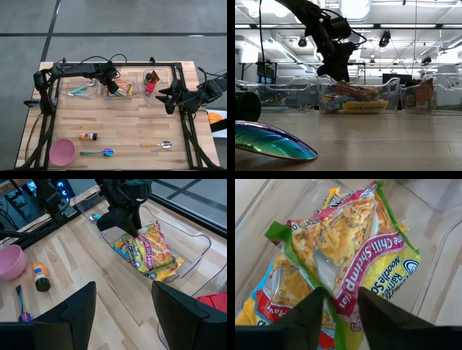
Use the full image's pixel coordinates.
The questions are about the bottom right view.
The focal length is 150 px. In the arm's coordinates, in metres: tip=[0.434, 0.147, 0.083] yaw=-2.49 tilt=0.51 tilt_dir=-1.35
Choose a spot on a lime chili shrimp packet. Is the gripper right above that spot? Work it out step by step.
Lime chili shrimp packet: at (364, 250)
Where the gripper would land: (341, 292)
Error right in the picture ~ 0.019 m
Error up in the picture ~ 0.031 m
Picture right, in the arm's axes = (cos(yaw), sin(yaw)) = (cos(-2.49), sin(-2.49)) = (-0.795, -0.606)
Picture up, in the arm's axes = (-sin(yaw), cos(yaw)) = (0.606, -0.795)
Move = error right * picture right + error up * picture up = 0.019 * (-0.795, -0.606) + 0.031 * (0.606, -0.795) = (0.004, -0.036) m
Target = tip + move = (0.434, 0.147) + (0.004, -0.036) = (0.438, 0.111) m
Distance to move = sqrt(0.004**2 + (-0.036)**2) = 0.036 m
Lined up (within 0.02 m)? 0.036 >= 0.02, so no
